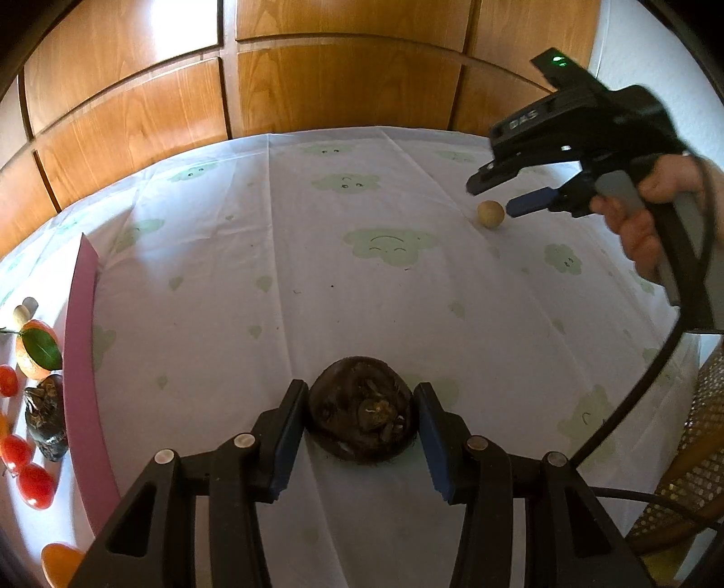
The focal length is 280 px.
Operator: Work out how far the surface at (x=228, y=174) is from the camera's viewpoint. (Unit: millimeters) Roughly is fine.
Robot: around 247 millimetres
Operator: What's the distance from my viewpoint to the surface at (x=547, y=436) (millimeters)? Roughly is fine.
Robot: around 114 millimetres
Operator: Compare the depth of the surface at (x=166, y=254) and the surface at (x=277, y=428). Which is farther?
Robot: the surface at (x=166, y=254)
Operator: Does the surface at (x=492, y=306) or the surface at (x=455, y=150) sit farther from the camera?
Robot: the surface at (x=455, y=150)
